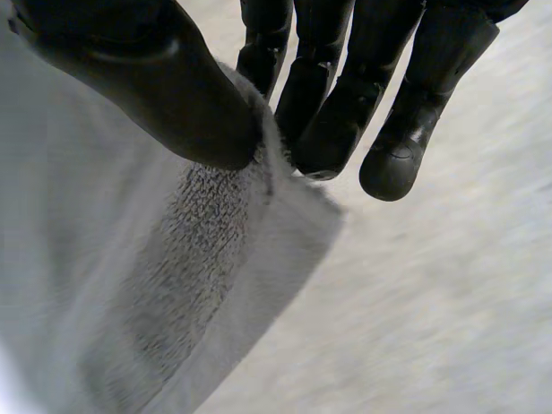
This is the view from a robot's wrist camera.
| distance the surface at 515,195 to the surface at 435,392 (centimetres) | 33.1 |
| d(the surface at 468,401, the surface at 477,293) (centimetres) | 15.9 |
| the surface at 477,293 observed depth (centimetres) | 54.2 |
